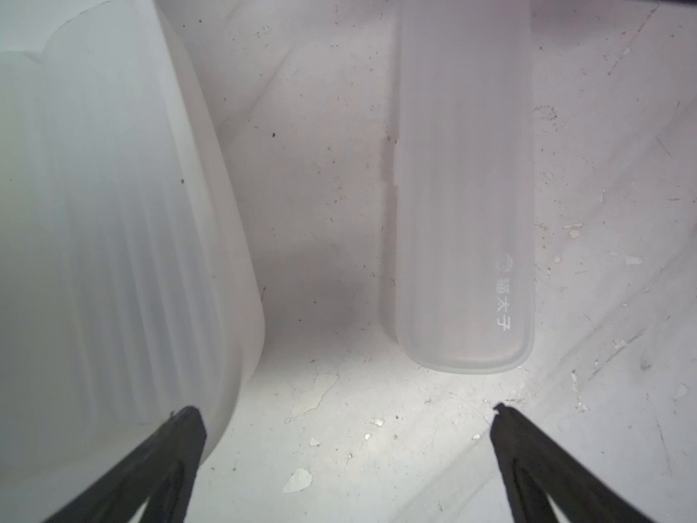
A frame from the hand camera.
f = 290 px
From this vantage point, how far off is the surface at (312,401)?
17.8 cm.

From this vantage point, how far off is the surface at (245,109)?
19.2 cm.

From this vantage point, how far off is the surface at (340,129)?
18.7 cm.

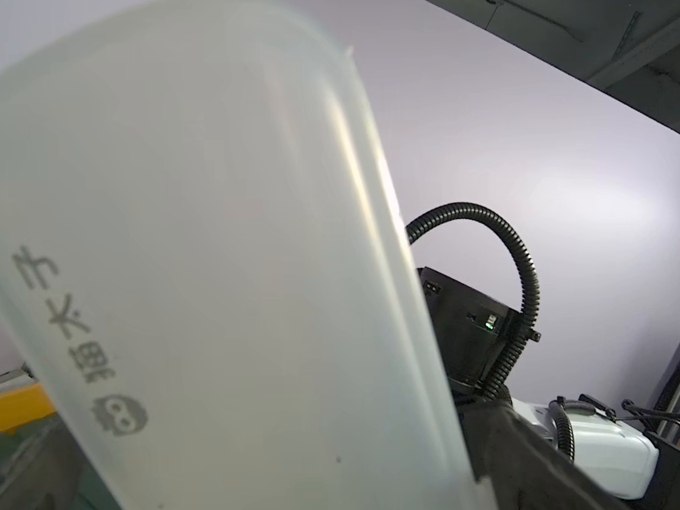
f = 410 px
From this vantage point, how far off is the surface at (405,101)?
76.0 cm.

From this vantage point, how far off is the surface at (614,293)?
78.7 cm.

From this vantage point, how far off is the surface at (473,105)?
76.5 cm.

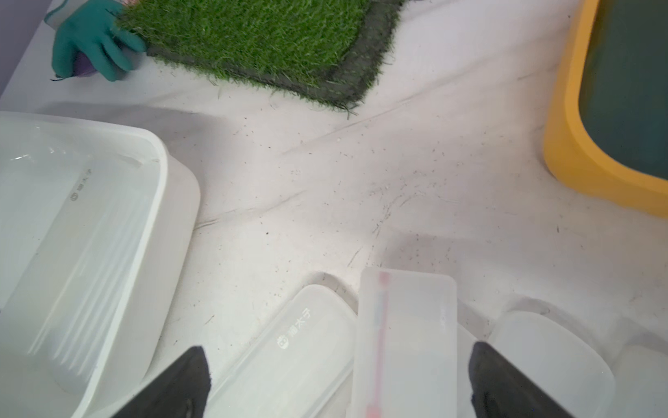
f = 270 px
From this vantage point, how far off is the surface at (83,315)?
28.0 cm.

From this vantage point, how far off is the surface at (530,383)?
7.3 cm.

From this vantage point, how far off is the surface at (613,226)?
22.3 cm.

